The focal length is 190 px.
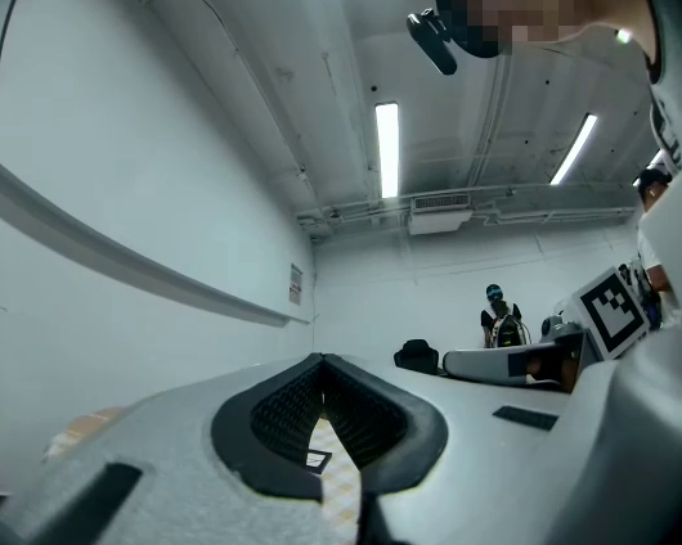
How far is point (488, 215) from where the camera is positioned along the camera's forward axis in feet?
8.864

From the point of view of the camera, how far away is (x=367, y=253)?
11.376 ft

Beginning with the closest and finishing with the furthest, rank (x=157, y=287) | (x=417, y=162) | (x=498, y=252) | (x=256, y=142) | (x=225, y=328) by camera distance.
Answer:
(x=157, y=287)
(x=225, y=328)
(x=256, y=142)
(x=417, y=162)
(x=498, y=252)

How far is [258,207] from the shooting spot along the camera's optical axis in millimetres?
1942

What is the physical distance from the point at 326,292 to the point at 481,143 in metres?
3.283

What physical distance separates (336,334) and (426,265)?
1.894 meters

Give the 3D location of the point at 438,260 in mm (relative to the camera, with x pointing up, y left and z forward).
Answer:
(195, -1669, 3187)

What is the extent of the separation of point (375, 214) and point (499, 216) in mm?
2088

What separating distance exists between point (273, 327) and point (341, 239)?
2.079 m

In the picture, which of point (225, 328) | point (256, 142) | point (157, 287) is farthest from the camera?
point (256, 142)

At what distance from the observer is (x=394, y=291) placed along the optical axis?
3.168 m

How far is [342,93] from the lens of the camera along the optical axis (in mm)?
1508

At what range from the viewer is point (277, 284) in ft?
7.319

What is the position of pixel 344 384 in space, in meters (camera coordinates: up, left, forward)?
(-0.060, -0.003, 0.097)

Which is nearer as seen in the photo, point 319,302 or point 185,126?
point 185,126

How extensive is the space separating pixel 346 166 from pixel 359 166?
17.7 centimetres

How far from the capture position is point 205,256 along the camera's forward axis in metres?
1.211

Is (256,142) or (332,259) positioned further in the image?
(332,259)

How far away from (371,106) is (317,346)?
11.197 feet

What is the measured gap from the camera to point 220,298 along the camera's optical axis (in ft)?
4.923

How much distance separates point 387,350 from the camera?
288.1cm

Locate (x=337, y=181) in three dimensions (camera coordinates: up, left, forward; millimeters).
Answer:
(1326, 31, 2660)

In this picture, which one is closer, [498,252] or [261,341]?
[261,341]
